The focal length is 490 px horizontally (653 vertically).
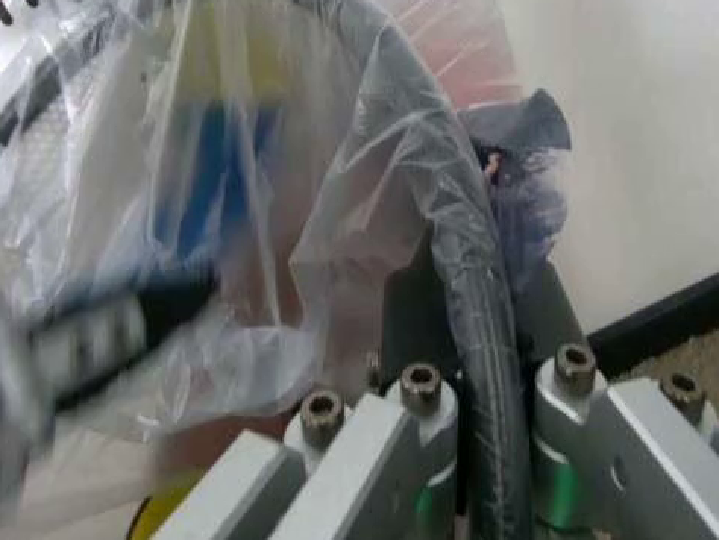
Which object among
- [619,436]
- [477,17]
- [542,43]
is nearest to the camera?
[619,436]

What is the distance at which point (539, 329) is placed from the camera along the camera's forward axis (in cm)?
10.0

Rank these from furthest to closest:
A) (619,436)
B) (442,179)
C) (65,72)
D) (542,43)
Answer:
(542,43) > (65,72) > (442,179) > (619,436)

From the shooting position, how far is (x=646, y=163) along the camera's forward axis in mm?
371

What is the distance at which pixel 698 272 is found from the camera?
418 millimetres

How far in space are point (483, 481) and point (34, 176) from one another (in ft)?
0.540

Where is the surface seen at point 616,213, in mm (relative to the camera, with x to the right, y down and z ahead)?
(214, -36, 390)

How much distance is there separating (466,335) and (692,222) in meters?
0.401

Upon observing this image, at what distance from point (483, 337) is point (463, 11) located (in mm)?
209

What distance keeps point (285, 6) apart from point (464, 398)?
0.089m

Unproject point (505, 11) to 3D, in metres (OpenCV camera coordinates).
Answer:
(0.099, -0.131, 0.321)

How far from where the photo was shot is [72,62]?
16.0 centimetres

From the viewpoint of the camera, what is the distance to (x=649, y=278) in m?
0.420

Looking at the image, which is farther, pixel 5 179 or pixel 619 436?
pixel 5 179

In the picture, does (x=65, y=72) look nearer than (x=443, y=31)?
Yes

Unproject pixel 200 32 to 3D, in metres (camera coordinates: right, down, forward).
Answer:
(-0.047, -0.053, 0.148)

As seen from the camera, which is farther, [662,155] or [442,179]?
[662,155]

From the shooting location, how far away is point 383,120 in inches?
4.59

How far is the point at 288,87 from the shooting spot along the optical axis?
0.146 meters

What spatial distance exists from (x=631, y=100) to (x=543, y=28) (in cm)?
8.6

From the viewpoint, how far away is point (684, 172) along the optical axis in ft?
1.230

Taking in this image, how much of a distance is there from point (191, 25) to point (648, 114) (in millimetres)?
341

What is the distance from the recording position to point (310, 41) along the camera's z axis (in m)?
0.132
